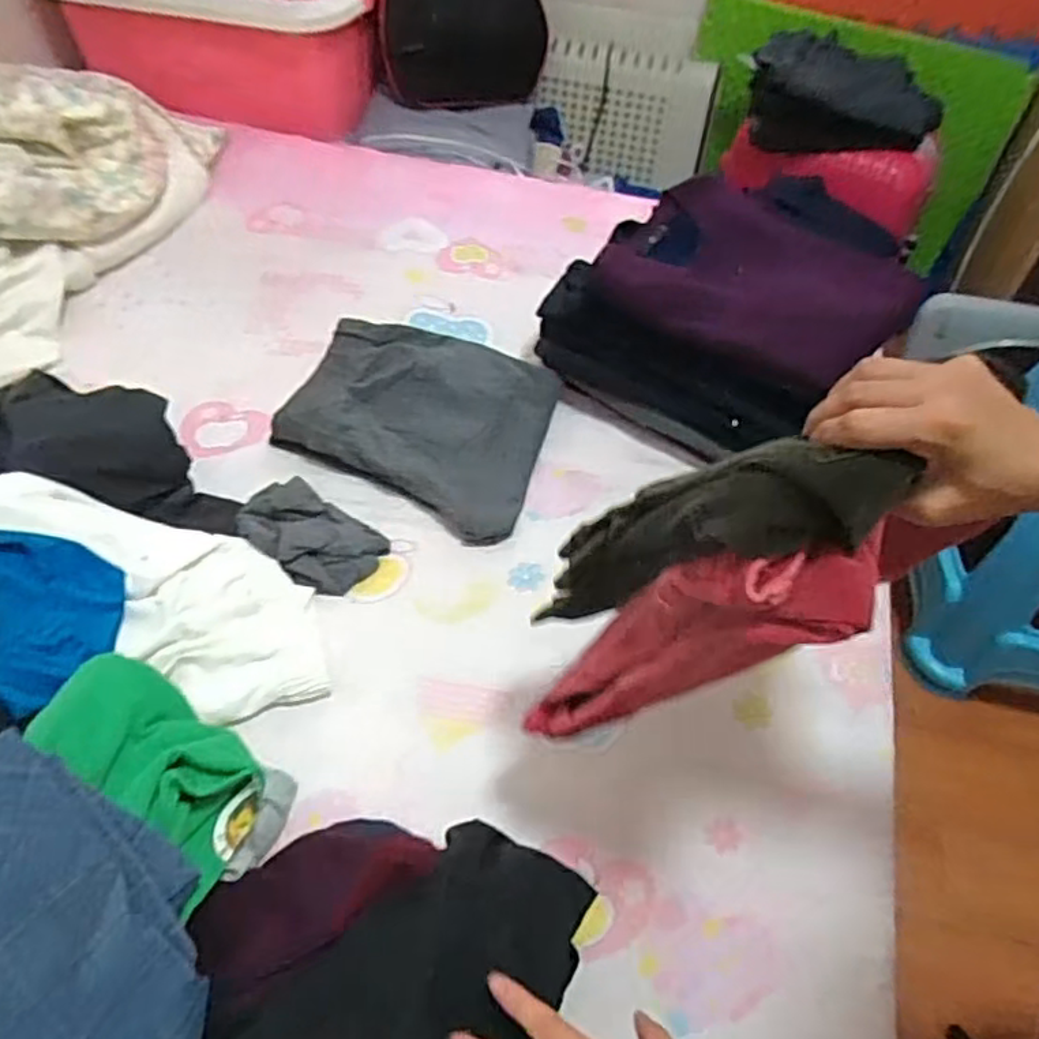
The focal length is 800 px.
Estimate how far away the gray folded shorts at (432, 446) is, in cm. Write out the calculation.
Edge pixels: (288, 397), (520, 516)
Physical size ≈ 30.8 cm
Apparent size = sqrt((520 - 288)^2 + (516 - 397)^2) = 261 px
Distance = focal length * physical size / apparent size = 800 * 30.8 / 261 = 94.4 cm
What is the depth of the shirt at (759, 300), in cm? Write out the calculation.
Edge pixels: (661, 196), (882, 344)
Physical size ≈ 32.0 cm
Apparent size = sqrt((882 - 661)^2 + (344 - 196)^2) = 266 px
Distance = focal length * physical size / apparent size = 800 * 32.0 / 266 = 96.2 cm
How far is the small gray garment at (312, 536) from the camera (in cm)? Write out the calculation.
Edge pixels: (249, 497), (367, 579)
Physical size ≈ 15.1 cm
Apparent size = sqrt((367 - 249)^2 + (579 - 497)^2) = 144 px
Distance = focal length * physical size / apparent size = 800 * 15.1 / 144 = 83.9 cm
